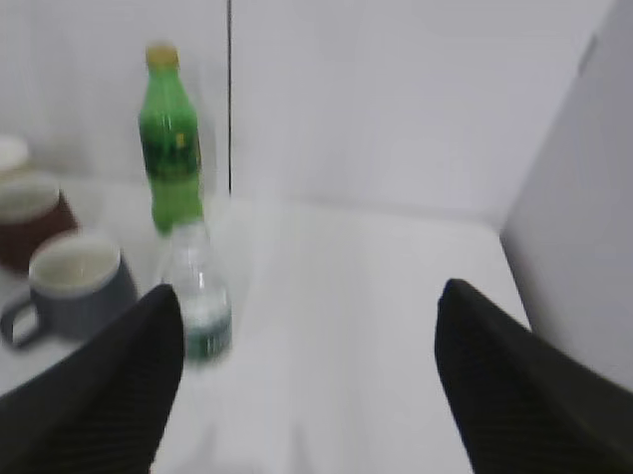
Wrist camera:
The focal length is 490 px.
Input: distance from camera to point 429,189?
A: 115 centimetres
B: 64 centimetres
Output: B
Input: Which is more close to camera, point 590,360 or point 112,175?
A: point 112,175
B: point 590,360
Output: B
Input: How far from point 590,360 is point 514,151?
A: 12 centimetres
B: 17 centimetres
C: 25 centimetres
D: 37 centimetres
Output: C
Input: Which is the more distant of point 514,151 and point 151,347?
A: point 151,347
B: point 514,151
Output: B
Input: depth of point 71,30
A: 110 centimetres
B: 25 centimetres
C: 52 centimetres
D: 231 centimetres
Output: C
Input: Could you estimate how far point 529,150 is from the camera?
A: 227 centimetres
B: 116 centimetres
C: 59 centimetres
D: 30 centimetres
Output: C
